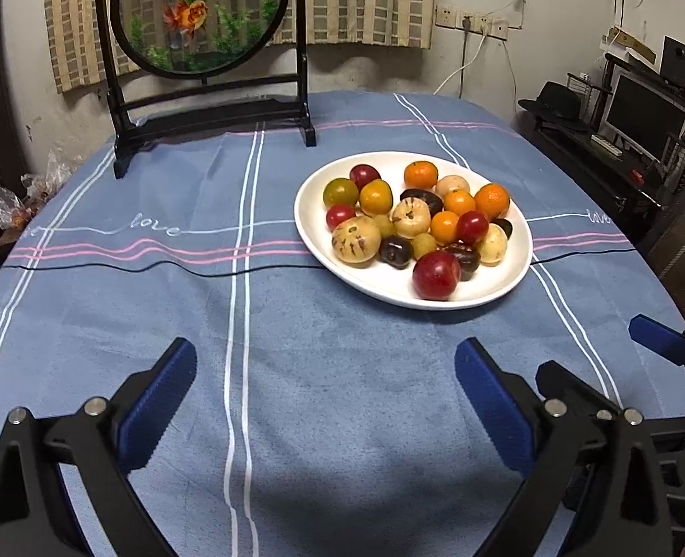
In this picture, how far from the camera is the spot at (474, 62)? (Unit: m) Close to 0.999 m.
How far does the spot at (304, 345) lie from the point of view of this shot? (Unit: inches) Estimated at 9.9 in.
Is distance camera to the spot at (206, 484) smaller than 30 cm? Yes.
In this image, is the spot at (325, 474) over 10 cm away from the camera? Yes.
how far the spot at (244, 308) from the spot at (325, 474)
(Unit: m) Looks like 0.155 m.
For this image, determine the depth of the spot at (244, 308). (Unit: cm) I'd estimate 26.9 cm.
